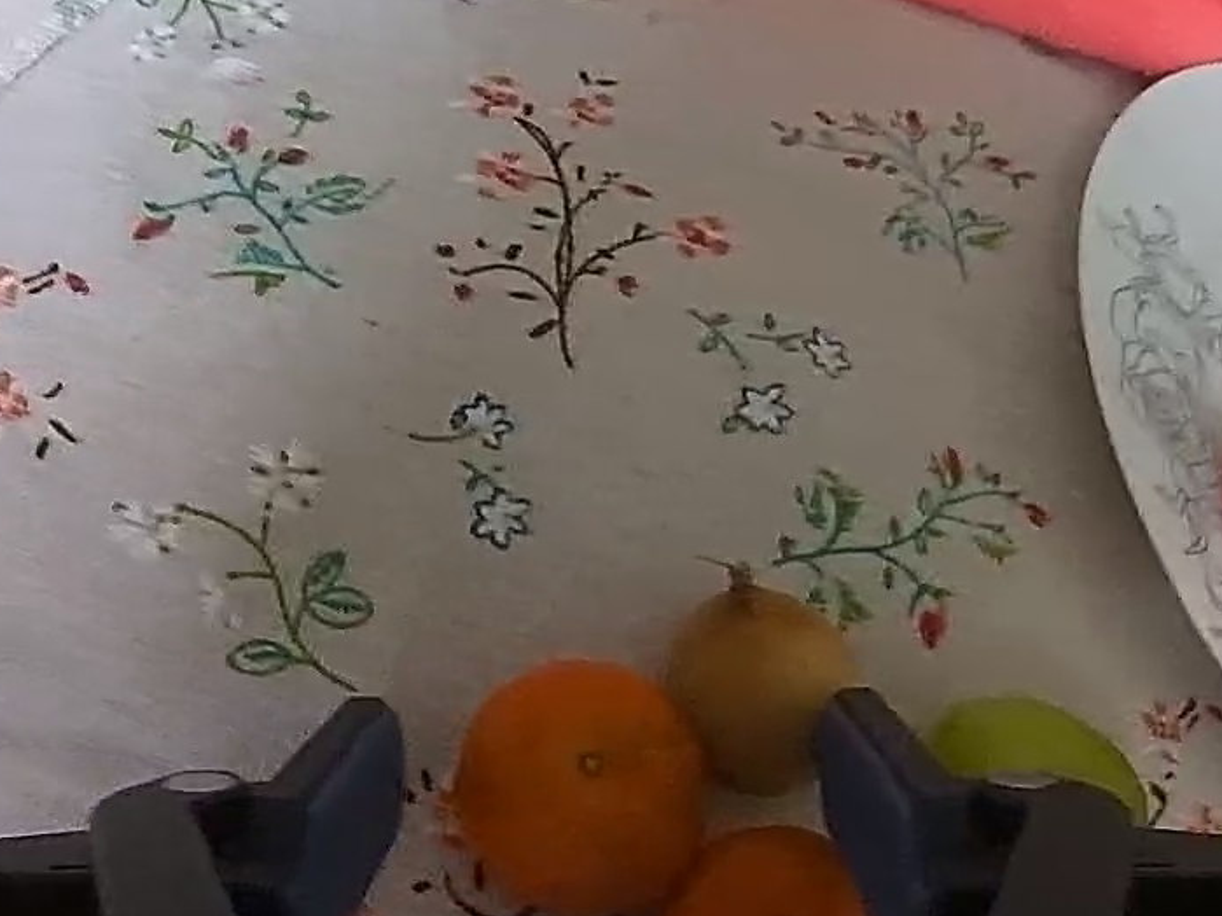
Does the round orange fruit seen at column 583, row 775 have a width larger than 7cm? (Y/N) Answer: N
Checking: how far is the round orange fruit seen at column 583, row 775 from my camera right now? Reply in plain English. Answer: Relative to the camera, the round orange fruit seen at column 583, row 775 sits at a depth of 16cm.
